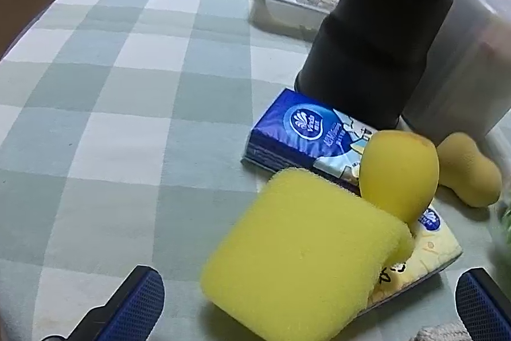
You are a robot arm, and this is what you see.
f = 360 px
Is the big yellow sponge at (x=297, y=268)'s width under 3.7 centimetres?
No
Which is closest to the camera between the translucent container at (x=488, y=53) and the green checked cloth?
The green checked cloth
